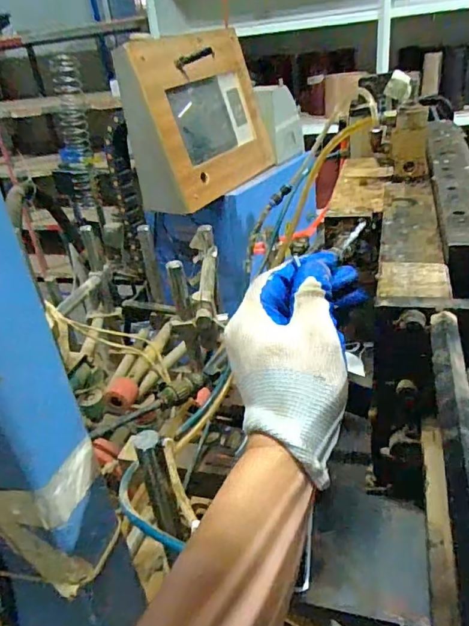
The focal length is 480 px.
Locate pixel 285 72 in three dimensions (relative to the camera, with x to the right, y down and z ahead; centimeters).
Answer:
(24.5, -115.9, 233.0)

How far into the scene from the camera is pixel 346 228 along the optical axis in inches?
17.92

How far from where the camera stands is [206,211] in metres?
1.201

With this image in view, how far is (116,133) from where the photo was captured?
4.687 ft

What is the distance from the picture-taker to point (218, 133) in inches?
46.35

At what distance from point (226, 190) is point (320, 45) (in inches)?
57.79

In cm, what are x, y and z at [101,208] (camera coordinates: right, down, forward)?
(-45.9, -35.8, 165.8)

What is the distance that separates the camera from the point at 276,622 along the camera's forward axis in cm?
25.8

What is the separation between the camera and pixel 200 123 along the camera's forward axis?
3.688ft

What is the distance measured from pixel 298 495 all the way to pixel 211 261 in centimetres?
64.1

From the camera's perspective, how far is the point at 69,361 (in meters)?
0.845

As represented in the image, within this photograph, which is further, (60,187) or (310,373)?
(60,187)

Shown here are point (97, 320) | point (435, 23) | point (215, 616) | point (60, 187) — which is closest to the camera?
point (215, 616)

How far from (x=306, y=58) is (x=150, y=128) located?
155.8cm

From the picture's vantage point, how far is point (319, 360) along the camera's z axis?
290 millimetres

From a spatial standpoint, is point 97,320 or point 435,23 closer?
point 97,320

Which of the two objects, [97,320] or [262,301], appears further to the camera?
[97,320]

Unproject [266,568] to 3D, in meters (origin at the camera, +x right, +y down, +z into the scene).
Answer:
(0.017, 0.137, 0.259)

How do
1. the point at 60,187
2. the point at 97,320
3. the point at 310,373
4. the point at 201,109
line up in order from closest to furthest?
1. the point at 310,373
2. the point at 97,320
3. the point at 201,109
4. the point at 60,187

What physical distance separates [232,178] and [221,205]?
2.97 inches

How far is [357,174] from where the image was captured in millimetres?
559

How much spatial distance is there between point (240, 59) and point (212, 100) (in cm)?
16.2

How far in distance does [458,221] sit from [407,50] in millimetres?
2190
